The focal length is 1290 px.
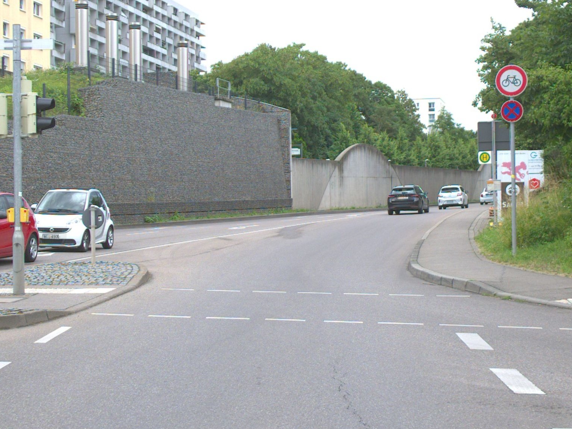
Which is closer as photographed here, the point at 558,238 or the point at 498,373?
the point at 498,373

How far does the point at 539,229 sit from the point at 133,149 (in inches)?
1183

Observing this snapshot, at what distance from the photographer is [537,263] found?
23.1 meters

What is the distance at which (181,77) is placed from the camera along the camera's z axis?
240 ft

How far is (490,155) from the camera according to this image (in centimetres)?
4100

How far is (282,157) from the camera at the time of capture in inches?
2918

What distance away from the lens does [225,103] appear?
66413mm

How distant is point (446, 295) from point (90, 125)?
33.6 metres

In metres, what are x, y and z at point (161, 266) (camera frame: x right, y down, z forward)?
(-2.34, 0.97, 24.28)

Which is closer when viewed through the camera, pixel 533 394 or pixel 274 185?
pixel 533 394

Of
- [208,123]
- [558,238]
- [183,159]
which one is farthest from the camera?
[208,123]

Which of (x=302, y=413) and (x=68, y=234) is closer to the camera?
(x=302, y=413)

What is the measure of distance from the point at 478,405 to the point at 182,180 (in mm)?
50531

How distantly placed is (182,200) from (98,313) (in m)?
43.0

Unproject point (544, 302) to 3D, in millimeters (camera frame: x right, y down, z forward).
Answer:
(3669, 1241, 18376)

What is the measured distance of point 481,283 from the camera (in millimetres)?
20179

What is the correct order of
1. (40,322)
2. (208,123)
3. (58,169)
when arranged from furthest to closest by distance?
(208,123) → (58,169) → (40,322)

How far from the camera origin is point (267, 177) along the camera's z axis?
71.0 m

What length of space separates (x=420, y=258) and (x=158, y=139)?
100 ft

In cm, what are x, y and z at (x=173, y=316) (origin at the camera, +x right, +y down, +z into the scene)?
(-133, 121, 1524)

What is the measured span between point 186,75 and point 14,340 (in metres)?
61.1

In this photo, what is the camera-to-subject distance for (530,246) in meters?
26.8

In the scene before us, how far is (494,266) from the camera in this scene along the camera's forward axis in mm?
22735
